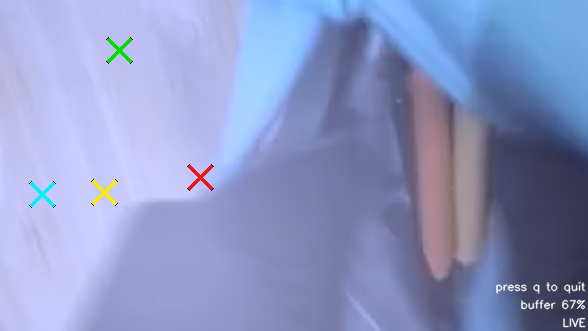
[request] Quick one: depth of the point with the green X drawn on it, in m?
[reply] Measured from the camera, the point with the green X drawn on it is 0.292 metres away.
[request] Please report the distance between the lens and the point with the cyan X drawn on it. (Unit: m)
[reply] The camera is separated from the point with the cyan X drawn on it by 0.346 metres.
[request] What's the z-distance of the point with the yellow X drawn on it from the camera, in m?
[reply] The z-distance from the camera to the point with the yellow X drawn on it is 0.332 metres.
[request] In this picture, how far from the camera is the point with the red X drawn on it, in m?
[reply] The picture puts the point with the red X drawn on it at a depth of 0.308 metres.
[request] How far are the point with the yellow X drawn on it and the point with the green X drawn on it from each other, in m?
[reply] The point with the green X drawn on it lies at a distance from the point with the yellow X drawn on it of about 0.066 metres.
